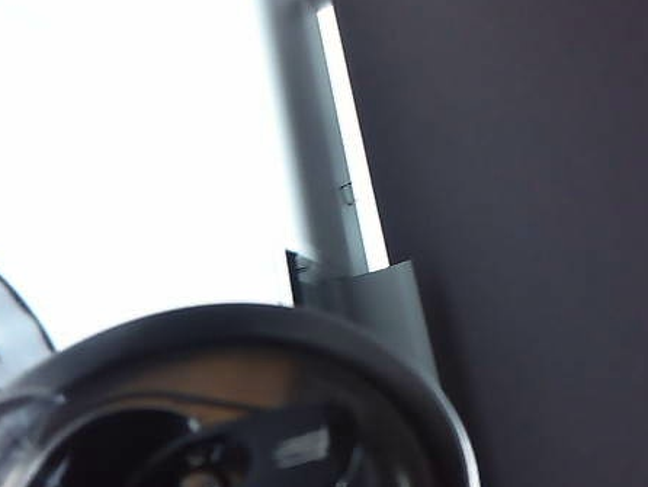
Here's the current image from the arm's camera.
The real-world distance between point (260, 247) and point (368, 217) is approximately 16 centimetres.
Measured from the camera, point (260, 247) is 41 centimetres away.
From where the picture was taken, point (368, 217) is about 55 centimetres away.
The distance between the lens and point (239, 55) is 48 centimetres.
The camera's distance to point (403, 117) is greater than its distance to point (628, 239) by 11 centimetres.
Looking through the camera, point (395, 85) is about 57 centimetres away.
Looking through the camera, point (573, 483) is about 41 centimetres away.
Between point (628, 239) and point (573, 483), the distance is 16 centimetres.
